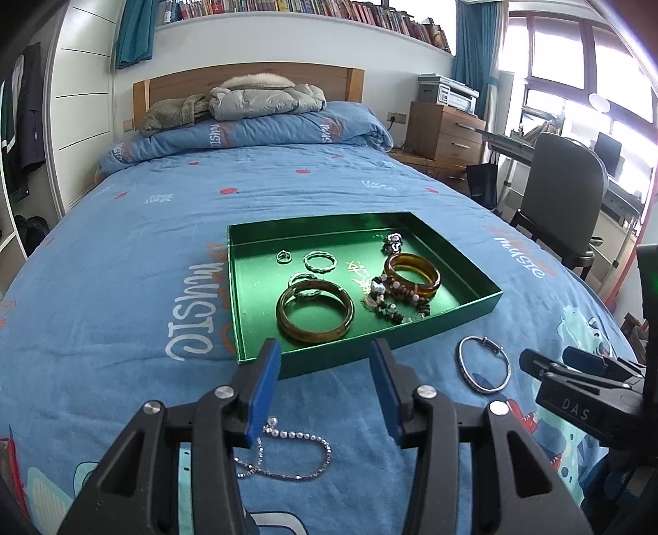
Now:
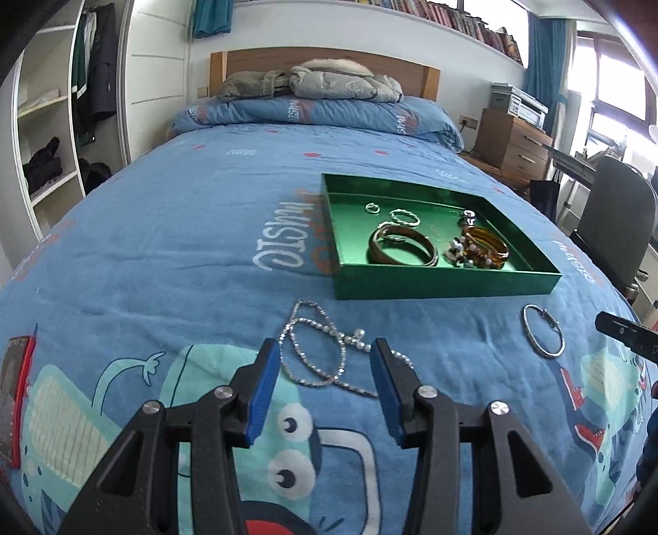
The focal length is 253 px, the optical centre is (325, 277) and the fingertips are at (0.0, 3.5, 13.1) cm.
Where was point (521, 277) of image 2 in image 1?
[452, 314]
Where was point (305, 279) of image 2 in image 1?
[216, 366]
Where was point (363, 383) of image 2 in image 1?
[284, 468]
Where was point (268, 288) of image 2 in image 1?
[183, 382]
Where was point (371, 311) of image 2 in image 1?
[283, 394]
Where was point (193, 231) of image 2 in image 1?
[112, 318]
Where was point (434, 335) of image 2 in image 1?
[353, 407]
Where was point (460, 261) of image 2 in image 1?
[382, 307]
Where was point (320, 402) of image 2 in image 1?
[248, 491]
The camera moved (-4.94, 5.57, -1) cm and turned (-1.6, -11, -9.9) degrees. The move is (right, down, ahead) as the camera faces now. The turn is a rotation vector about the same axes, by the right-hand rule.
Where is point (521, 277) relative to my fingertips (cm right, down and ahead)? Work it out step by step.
In image 1: (452, 314)
Lens distortion: too large to triangulate
Depth by eye ≈ 21.0 cm
Right of the camera ≈ 20.8 cm
Down from the camera ≈ 0.0 cm
Offset = (right, down, depth) − fingertips = (20.8, 0.0, 21.0) − (0.0, 3.5, 13.1) = (20.8, -3.5, 7.9) cm
Between the fingers? no
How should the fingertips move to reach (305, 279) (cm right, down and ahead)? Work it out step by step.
In image 1: (216, 366)
Lens distortion: too large to triangulate
Depth by eye ≈ 22.0 cm
Right of the camera = (x − centre x) × depth ÷ focal length = (305 − 325) × 22.0 ÷ 253 = -1.7 cm
Down from the camera = (y − centre y) × depth ÷ focal length = (279 − 277) × 22.0 ÷ 253 = 0.2 cm
Offset = (right, down, depth) − fingertips = (-1.7, 0.2, 22.0) − (0.0, 3.5, 13.1) = (-1.7, -3.3, 8.9) cm
Between the fingers? no
